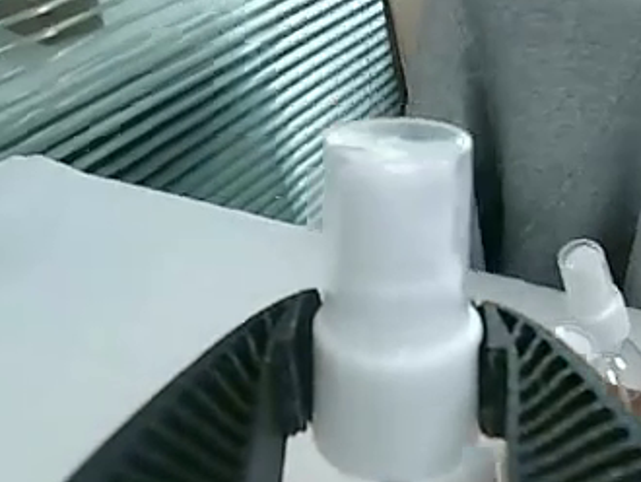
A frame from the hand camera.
Determine whether the spot at pixel (x=607, y=41) is positioned at a distance of less than 670 millimeters from the camera.
(A) No
(B) Yes
Answer:
B
i need the depth for the spot at pixel (x=607, y=317)
(A) 334 millimeters
(B) 581 millimeters
Answer:
A
Is the spot at pixel (x=313, y=8) at less than 700 millimeters from the camera?
(A) No
(B) Yes
Answer:
A
camera distance: the spot at pixel (x=632, y=28) less than the spot at pixel (x=313, y=241)?
(A) Yes
(B) No
Answer:
A
What distance is there between the spot at pixel (x=632, y=28) and the spot at pixel (x=313, y=8)?
(A) 332 millimeters
(B) 1170 millimeters
(C) 505 millimeters
(D) 769 millimeters
Answer:
D
What depth does the camera see the spot at pixel (x=577, y=275) at?
(A) 178 millimeters
(B) 617 millimeters
(C) 1150 millimeters
(D) 331 millimeters
Answer:
D
